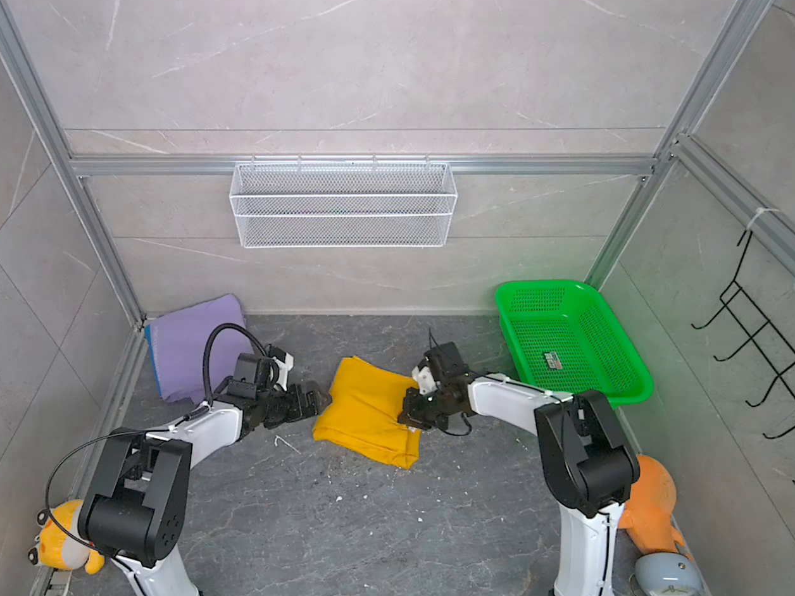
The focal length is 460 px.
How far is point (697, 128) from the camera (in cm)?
86.9
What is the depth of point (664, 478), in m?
0.853
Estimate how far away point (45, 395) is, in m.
0.861
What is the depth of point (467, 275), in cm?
117.3
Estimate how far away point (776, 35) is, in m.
0.723
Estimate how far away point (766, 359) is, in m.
0.721
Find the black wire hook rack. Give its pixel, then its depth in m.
(793, 381), 0.696 m
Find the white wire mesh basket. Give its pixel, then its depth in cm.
(269, 210), 90.0 cm
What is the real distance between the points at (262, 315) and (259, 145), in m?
0.448
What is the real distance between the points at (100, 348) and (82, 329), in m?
0.080
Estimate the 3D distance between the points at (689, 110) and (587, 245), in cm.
32.0
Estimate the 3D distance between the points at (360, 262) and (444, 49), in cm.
47.8
